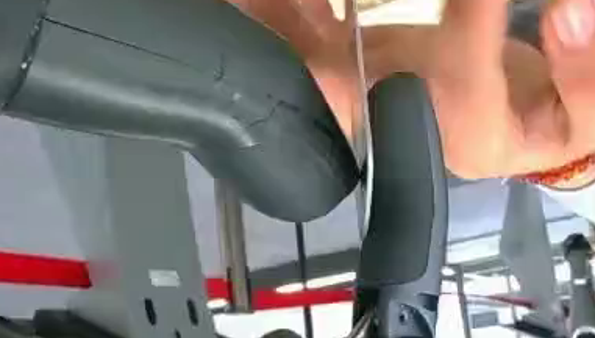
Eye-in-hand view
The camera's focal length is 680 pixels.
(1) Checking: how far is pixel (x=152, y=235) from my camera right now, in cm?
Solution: 125.2
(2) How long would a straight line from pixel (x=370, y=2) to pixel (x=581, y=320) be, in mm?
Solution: 1464
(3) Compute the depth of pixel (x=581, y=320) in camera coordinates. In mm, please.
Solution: 1768
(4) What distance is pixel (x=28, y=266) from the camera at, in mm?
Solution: 1137
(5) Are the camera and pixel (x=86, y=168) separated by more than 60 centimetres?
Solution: Yes
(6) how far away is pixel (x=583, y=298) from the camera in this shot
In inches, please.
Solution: 71.1
